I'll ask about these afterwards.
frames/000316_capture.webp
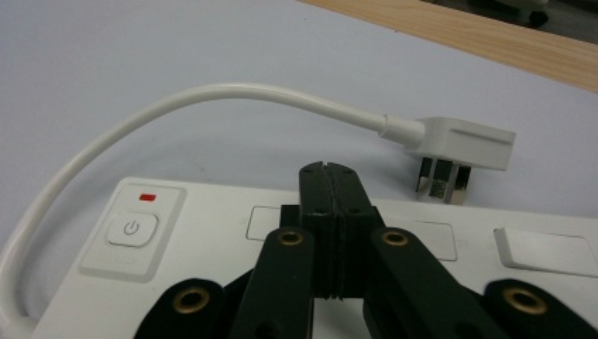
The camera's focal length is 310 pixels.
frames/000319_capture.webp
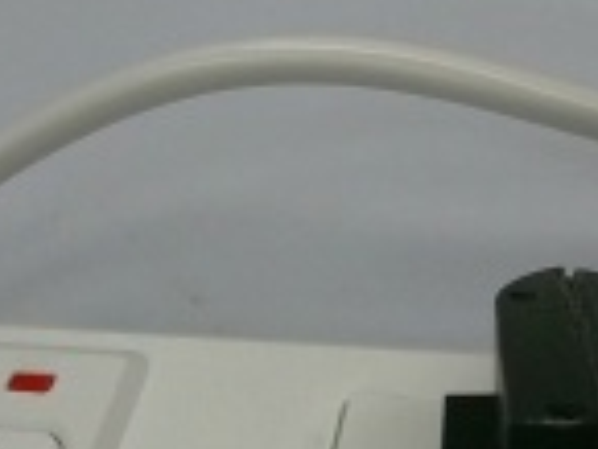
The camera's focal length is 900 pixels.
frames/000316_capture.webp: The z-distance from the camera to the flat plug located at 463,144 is 12cm.
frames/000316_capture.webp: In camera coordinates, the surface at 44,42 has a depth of 25cm.
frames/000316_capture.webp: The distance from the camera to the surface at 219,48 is 23cm.
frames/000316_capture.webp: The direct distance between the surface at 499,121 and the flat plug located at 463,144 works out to 7cm.
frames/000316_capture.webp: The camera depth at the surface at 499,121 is 17cm.
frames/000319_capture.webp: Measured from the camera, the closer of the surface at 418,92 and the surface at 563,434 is the surface at 563,434.
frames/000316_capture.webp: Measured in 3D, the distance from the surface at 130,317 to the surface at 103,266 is 2cm.
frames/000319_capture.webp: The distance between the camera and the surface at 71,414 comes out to 13cm.
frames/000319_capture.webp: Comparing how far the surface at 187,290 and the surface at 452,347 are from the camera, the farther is the surface at 187,290.
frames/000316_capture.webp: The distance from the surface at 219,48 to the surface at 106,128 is 10cm.
